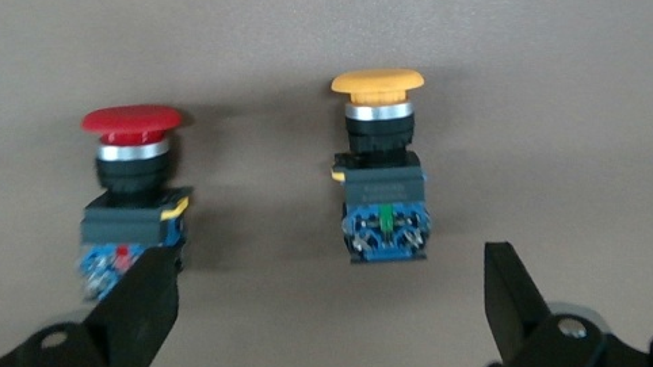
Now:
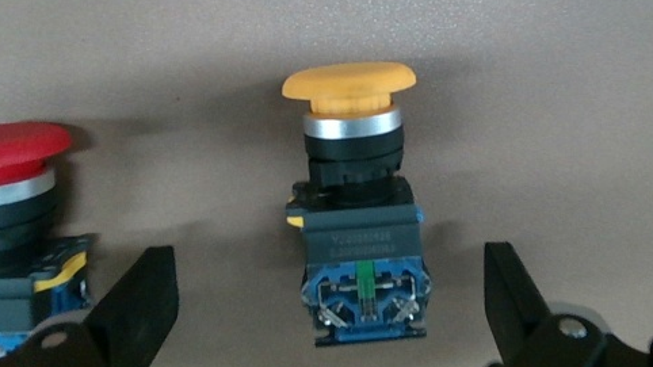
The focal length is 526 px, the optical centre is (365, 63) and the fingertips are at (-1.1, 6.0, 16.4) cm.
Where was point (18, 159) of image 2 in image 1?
[148, 128]
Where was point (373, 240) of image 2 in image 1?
[392, 190]
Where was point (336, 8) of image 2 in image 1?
[367, 29]
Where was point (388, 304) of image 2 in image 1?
[400, 235]
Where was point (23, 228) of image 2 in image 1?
[150, 176]
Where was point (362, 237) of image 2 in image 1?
[385, 188]
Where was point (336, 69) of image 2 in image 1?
[368, 73]
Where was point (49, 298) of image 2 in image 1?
[167, 226]
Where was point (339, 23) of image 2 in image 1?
[369, 40]
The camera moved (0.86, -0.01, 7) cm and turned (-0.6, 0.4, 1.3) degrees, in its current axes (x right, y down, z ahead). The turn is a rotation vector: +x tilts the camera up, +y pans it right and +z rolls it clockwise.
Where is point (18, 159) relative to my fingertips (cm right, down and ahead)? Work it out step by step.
Match in image 1: (148, 128)
Lens distortion: small
With the camera's turn undone = (148, 128) rotated by (0.6, -0.4, -1.3) degrees = (145, 128)
Parallax in x = 145 - 18 = 127 px
Pixels from centre = 145 - 365 = -220 px
Depth = (focal length * move right - pixels from centre * move ahead) / parallax = (526 * 0.86 - (-220) * 7) / 127 = (452.36 - (-1540)) / 127 = 1992.36 / 127 = 15.7 cm
Right of the camera = (x - centre x) * depth / focal length = (18 - 365) * 15.7 / 526 = -10.4 cm
Down from the camera = (y - centre y) * depth / focal length = (159 - 63) * 15.7 / 526 = 2.9 cm
Offset = (right, down, depth) - fingertips = (-10.4, 2.9, 15.7) - (-1.1, 6.0, 16.4) = (-9.3, -3.1, -0.7) cm
Between the fingers? no
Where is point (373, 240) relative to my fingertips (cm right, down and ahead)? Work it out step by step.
Match in image 1: (392, 190)
Lens distortion: small
With the camera's turn undone = (392, 190) rotated by (0.6, -0.4, -1.3) degrees = (391, 184)
Parallax in y = 184 - 240 = -56 px
Pixels from centre = 184 - 63 = 121 px
Depth = (focal length * move down - pixels from centre * move ahead) / parallax = (526 * (-0.01) - 121 * 7) / (-56) = (-5.26 - 847) / (-56) = -852.26 / (-56) = 15.2 cm
Right of the camera = (x - centre x) * depth / focal length = (373 - 365) * 15.2 / 526 = 0.2 cm
Down from the camera = (y - centre y) * depth / focal length = (240 - 63) * 15.2 / 526 = 5.1 cm
Offset = (right, down, depth) - fingertips = (0.2, 5.1, 15.2) - (-1.1, 6.0, 16.4) = (1.3, -0.9, -1.2) cm
Between the fingers? yes
